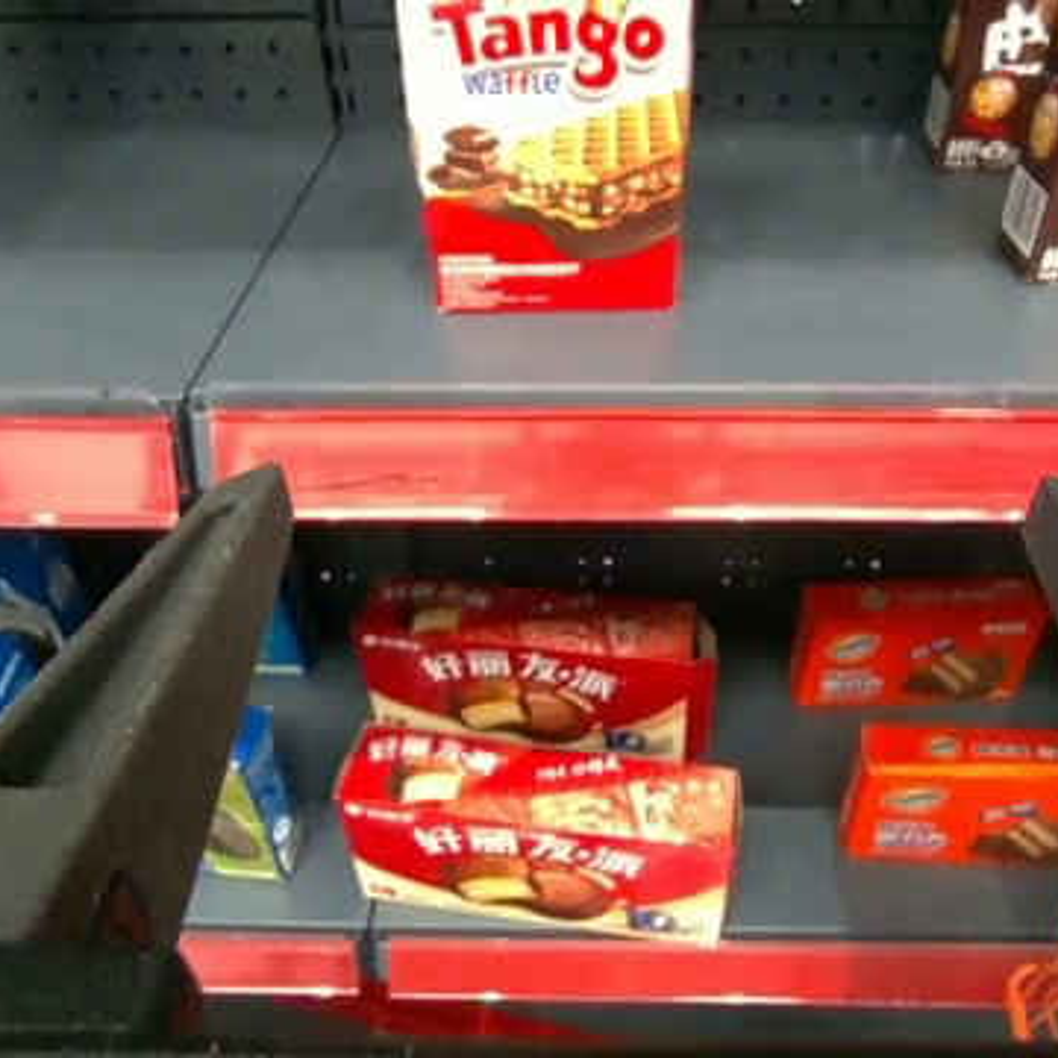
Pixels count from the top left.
Using the wafer box seen at (971, 794) as the anchor, say whether the waffle box seen at (501, 827) is right or left of it in the image.
Left
How do I get the cup noodle seen at (548, 77) to the location of the wafer box seen at (971, 794)? Answer in camera directions: left/right, up/down, forward/back.
Right: 0.246 m, then down: 0.319 m, then forward: 0.261 m
The cup noodle is where the waffle box seen at (501, 827) needs to go. Does it have to move closer to the camera or farther from the camera?
Closer
Image-space vertical direction needed to move the cup noodle onto the waffle box seen at (501, 827): up or down?
Down
